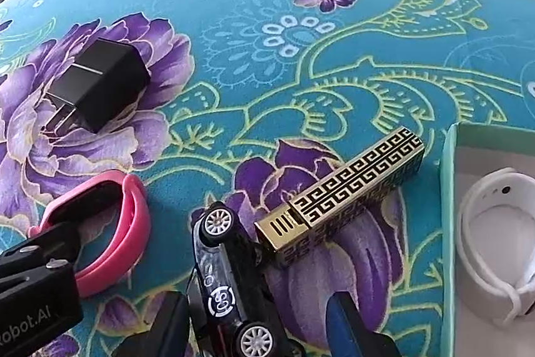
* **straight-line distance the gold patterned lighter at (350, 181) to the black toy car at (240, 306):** 66 mm.
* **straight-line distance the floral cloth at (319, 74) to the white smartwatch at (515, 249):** 134 mm.
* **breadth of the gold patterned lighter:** 19 mm.
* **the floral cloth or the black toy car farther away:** The floral cloth.
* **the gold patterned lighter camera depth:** 145 mm.
